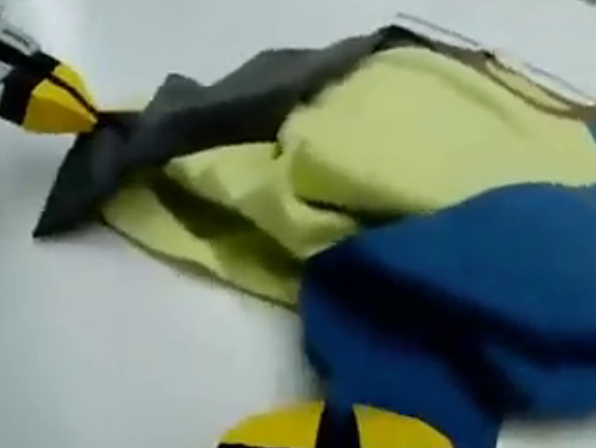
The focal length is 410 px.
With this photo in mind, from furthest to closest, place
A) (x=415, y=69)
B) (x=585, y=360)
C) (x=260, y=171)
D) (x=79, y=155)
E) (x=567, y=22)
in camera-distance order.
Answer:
(x=567, y=22)
(x=415, y=69)
(x=79, y=155)
(x=260, y=171)
(x=585, y=360)

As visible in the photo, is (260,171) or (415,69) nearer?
(260,171)

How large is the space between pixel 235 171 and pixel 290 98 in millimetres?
98

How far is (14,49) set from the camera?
217mm

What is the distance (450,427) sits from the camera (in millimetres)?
120

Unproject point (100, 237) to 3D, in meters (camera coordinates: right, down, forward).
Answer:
(-0.106, 0.008, 0.206)

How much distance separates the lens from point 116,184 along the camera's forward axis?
8.54 inches

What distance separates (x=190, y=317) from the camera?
17.1cm

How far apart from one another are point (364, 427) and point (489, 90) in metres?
0.28

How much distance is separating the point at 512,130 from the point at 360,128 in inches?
4.57

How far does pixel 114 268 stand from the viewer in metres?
0.19

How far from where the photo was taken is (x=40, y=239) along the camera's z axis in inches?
8.22

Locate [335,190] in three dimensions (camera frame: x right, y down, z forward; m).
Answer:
(0.015, -0.014, 0.169)

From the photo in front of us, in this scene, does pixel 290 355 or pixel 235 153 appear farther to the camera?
pixel 235 153

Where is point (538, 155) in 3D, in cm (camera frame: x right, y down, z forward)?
(15.5, -4.4, 23.4)

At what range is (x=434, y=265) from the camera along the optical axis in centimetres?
14.4

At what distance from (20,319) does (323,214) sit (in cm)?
16.1

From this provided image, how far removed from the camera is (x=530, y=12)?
1.688 feet

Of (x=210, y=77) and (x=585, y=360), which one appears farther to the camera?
(x=210, y=77)

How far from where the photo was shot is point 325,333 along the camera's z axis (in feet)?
0.49

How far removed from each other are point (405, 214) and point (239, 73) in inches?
7.41

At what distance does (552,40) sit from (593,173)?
321mm

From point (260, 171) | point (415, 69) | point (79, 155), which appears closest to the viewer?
point (260, 171)
